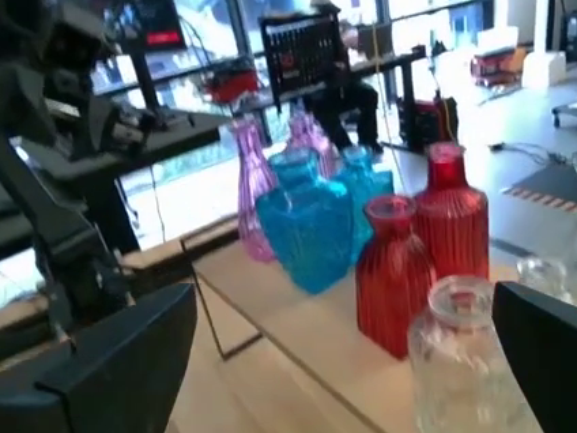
Considering only the red vase at (395, 266) and the pink vase at (255, 174), is the pink vase at (255, 174) in the background or the foreground?

The background.

Pushing the red vase at (395, 266) away from the pink vase at (255, 174): right or left, camera view?

Right.

Quick one: tapping the red vase at (395, 266) to move it farther from the squat teal vase at (304, 210). right or left side, as seen in the image?

Left.

To stretch a string straight from the camera to one object, which needs the shorter string, the red vase at (395, 266) or the pink vase at (255, 174)?

The red vase.

